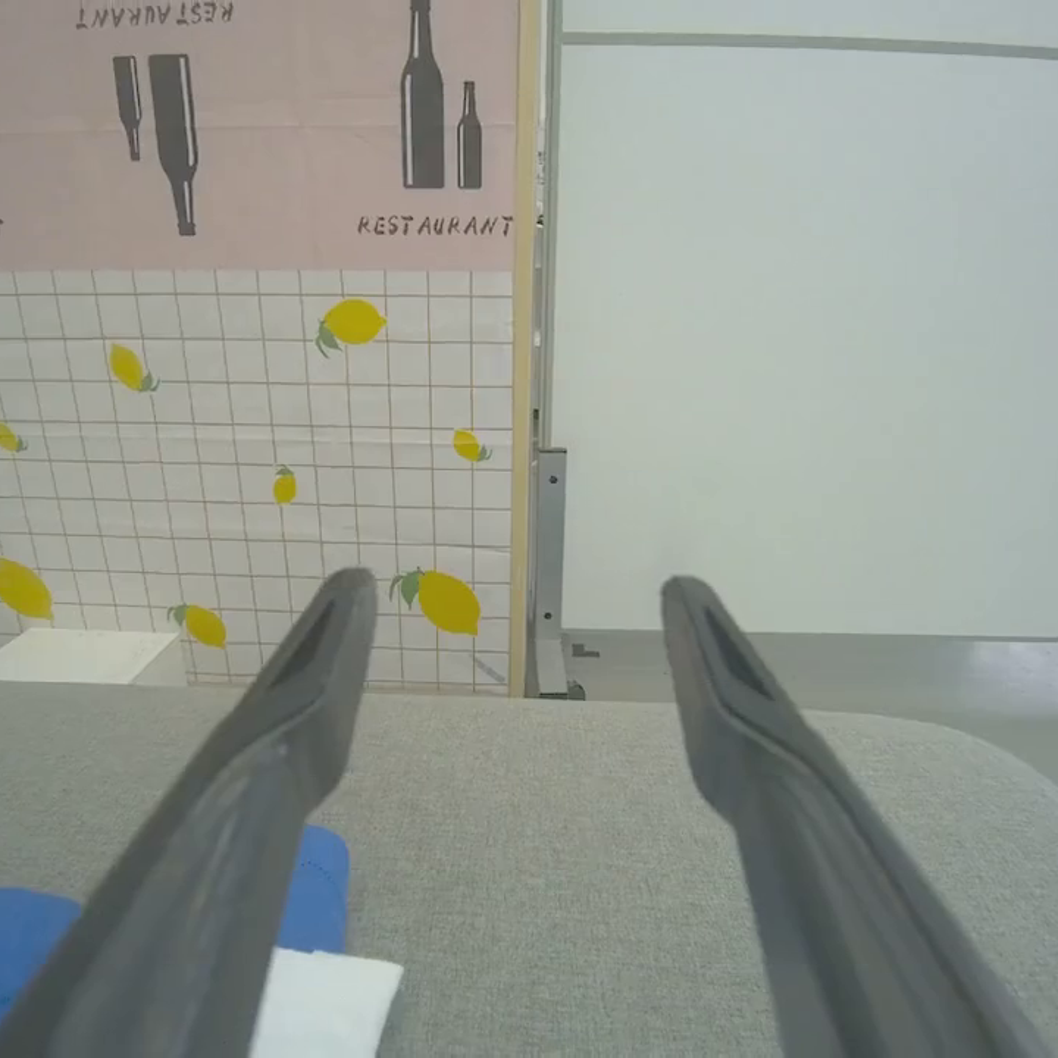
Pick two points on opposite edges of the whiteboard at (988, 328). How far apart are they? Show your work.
Actual size ≈ 80.9 cm
Edge pixels: (981, 637), (996, 58)
Size in pixels = √((996 - 981)² + (637 - 58)²) = 579 px
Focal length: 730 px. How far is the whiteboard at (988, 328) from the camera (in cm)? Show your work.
Depth = focal length × actual size / size in pixels = 730 × 80.9 / 579 = 102.0 cm
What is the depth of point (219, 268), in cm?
84.3
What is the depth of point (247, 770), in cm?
7.7
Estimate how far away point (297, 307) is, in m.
0.85
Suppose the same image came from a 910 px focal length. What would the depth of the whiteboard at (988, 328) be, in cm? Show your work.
Depth = focal length × actual size / size in pixels = 910 × 80.9 / 579 = 127.1 cm
